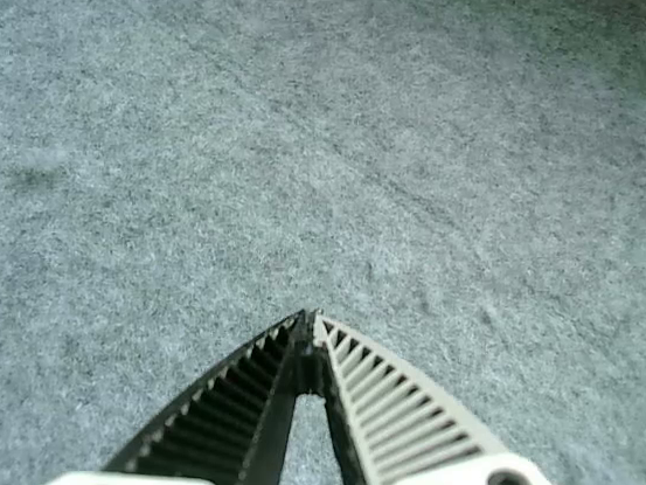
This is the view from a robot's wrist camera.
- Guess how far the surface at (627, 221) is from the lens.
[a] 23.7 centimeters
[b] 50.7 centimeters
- a
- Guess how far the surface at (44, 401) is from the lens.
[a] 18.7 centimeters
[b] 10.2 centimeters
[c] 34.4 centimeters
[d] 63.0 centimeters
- a
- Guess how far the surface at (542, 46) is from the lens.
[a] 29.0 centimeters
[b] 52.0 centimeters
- a
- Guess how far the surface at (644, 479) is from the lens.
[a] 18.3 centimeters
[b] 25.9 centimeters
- a
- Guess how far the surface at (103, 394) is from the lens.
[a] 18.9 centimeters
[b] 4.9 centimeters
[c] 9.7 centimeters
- a
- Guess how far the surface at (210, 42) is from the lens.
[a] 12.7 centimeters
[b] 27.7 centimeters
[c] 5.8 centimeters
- b
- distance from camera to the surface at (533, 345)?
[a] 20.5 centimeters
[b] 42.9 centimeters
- a
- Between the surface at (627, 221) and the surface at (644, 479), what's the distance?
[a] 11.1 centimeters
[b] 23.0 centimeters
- a
